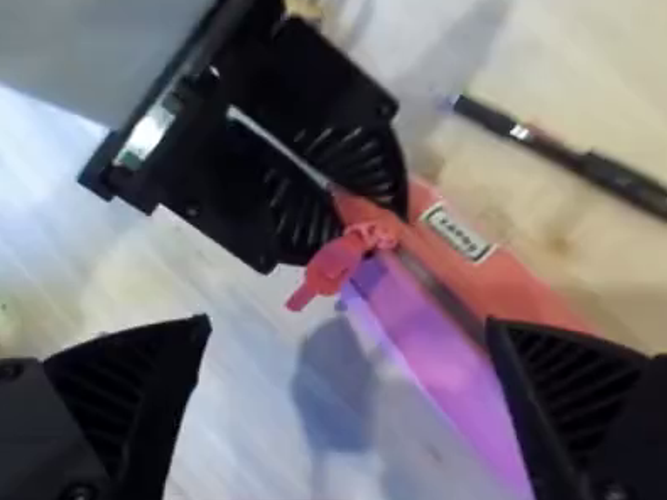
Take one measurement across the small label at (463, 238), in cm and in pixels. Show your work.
Real span ≈ 3.7 cm
Edge pixels: (427, 209), (487, 258)
Apparent span = √((487 - 427)² + (258 - 209)²) = 77 px
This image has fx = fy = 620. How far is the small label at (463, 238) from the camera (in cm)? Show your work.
Distance = focal length · real span / apparent span = 620 · 3.7 / 77 = 29.8 cm
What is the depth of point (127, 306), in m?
0.386
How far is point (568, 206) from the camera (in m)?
0.327
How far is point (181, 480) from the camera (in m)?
0.376
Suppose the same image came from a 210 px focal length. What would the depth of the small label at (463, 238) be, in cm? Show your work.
Distance = focal length · real span / apparent span = 210 · 3.7 / 77 = 10.1 cm
